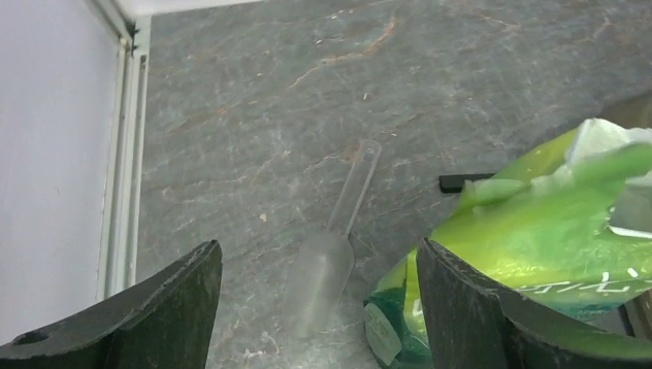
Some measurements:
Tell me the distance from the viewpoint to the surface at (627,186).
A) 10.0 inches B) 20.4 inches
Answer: A
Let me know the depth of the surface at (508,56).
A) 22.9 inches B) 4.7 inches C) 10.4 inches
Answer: A
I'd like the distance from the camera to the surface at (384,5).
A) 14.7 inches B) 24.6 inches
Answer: B
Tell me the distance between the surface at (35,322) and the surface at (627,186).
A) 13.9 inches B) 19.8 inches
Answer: B
